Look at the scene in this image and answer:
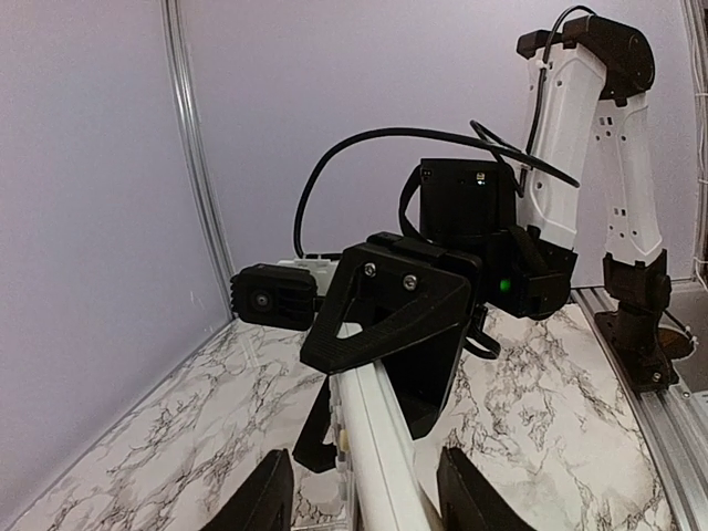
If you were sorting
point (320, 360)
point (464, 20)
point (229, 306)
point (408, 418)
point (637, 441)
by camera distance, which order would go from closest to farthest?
point (320, 360), point (408, 418), point (637, 441), point (464, 20), point (229, 306)

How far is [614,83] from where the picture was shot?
27.1 centimetres

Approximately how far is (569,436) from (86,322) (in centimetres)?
67.6

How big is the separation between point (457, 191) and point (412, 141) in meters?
0.42

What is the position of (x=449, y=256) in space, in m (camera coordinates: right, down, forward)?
(0.045, -0.009, 0.184)

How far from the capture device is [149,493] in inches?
13.26

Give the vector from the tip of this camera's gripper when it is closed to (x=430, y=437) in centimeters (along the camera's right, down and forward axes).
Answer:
(7.6, 12.8, 28.8)

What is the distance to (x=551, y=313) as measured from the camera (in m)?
0.26

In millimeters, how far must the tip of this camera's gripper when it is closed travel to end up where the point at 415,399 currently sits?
107

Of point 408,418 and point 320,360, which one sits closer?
point 320,360

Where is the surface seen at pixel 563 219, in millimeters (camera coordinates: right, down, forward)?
(161, -43, 265)

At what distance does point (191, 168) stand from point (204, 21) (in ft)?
1.09

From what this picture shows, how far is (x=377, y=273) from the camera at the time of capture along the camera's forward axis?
0.18 m

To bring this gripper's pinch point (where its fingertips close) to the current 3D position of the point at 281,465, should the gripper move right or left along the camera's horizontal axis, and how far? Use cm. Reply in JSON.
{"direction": "left", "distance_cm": 2.1}

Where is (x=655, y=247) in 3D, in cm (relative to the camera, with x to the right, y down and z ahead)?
(34.0, -3.0, 33.8)

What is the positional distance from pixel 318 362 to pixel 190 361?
0.61m

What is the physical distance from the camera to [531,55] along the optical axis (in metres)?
0.29

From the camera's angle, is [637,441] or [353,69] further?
[353,69]

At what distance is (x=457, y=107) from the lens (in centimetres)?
57.6

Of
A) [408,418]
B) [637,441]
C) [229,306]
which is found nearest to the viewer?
[408,418]

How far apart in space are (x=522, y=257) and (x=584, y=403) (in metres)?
0.25

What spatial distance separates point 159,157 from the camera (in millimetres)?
651

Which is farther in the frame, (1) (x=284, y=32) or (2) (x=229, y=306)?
(2) (x=229, y=306)

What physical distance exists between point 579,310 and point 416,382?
50.0 cm

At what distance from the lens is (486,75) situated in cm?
54.1

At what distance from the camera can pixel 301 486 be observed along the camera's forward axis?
34.2cm

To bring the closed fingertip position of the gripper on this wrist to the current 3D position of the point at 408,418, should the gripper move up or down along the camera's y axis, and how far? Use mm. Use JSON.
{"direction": "down", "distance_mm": 22}
